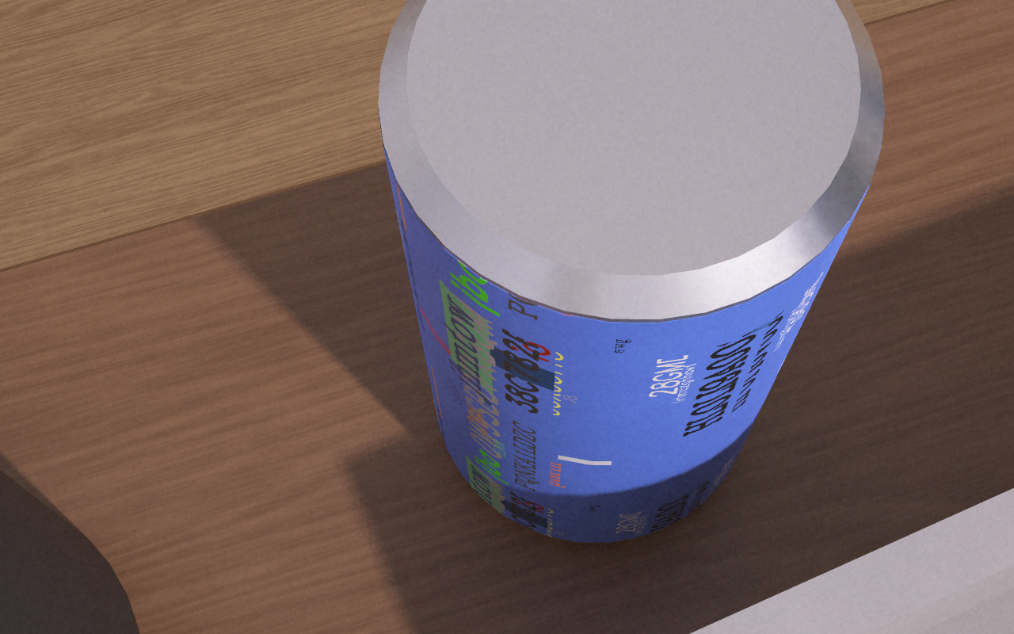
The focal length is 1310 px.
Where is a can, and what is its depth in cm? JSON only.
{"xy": [619, 233], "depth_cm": 15.8}
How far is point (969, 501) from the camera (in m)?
0.27
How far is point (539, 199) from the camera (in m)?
0.16
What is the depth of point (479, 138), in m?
0.16
